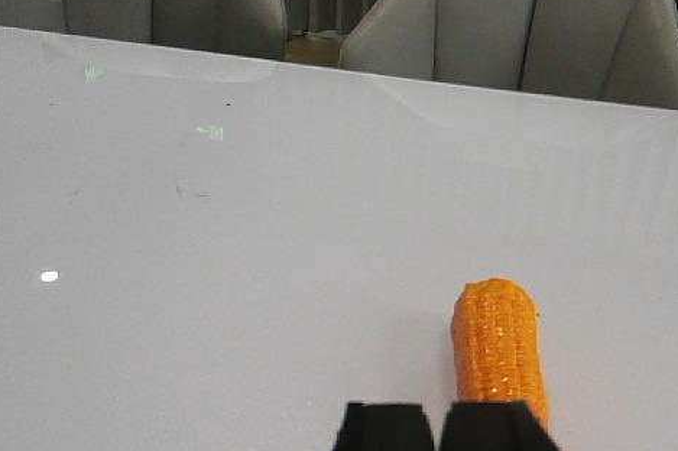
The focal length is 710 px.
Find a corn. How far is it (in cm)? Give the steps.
Position in the image: (493, 327)
Endpoints: (456, 360), (536, 351)
Size in pixels = sqrt((536 - 456)**2 + (360 - 351)**2) = 81 px
True size ~ 4.1 cm
Distance = focal length * true size / size in pixels = 710 * 4.1 / 81 = 35.9 cm
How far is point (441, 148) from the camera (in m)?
0.694
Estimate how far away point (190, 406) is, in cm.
35.3
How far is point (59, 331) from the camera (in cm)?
39.5
